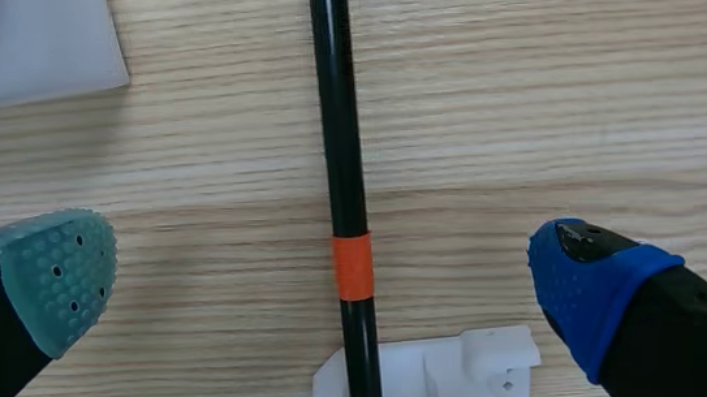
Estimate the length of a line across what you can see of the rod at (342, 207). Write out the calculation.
True span: about 1.1 cm
Edge pixels: (330, 209), (364, 205)
Span in pixels = sqrt((364 - 330)^2 + (209 - 205)^2) = 34 px
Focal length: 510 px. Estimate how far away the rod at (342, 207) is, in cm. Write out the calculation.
Distance = focal length * true span / span in pixels = 510 * 1.1 / 34 = 16.5 cm
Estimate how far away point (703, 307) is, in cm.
7.0
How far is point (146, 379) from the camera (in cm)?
21.0
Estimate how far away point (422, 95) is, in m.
0.176
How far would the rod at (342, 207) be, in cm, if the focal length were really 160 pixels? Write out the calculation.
Distance = focal length * true span / span in pixels = 160 * 1.1 / 34 = 5.2 cm
